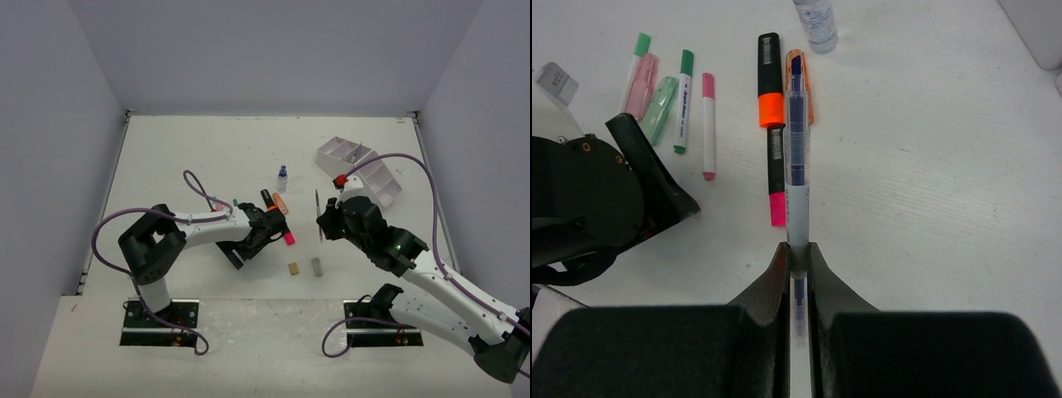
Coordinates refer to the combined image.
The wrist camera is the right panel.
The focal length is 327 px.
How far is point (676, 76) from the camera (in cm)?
38.8
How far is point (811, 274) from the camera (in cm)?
10.6
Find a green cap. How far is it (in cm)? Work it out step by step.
Pixel: (687, 62)
Opposite edges: (686, 73), (688, 49)
Size in pixels = sqrt((688 - 686)**2 + (73 - 49)**2) = 24 px
True size ~ 2.9 cm
Depth = focal length * true size / size in pixels = 327 * 2.9 / 24 = 39.5 cm
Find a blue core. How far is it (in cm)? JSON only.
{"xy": [794, 158], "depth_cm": 11.9}
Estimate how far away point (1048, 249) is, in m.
0.276
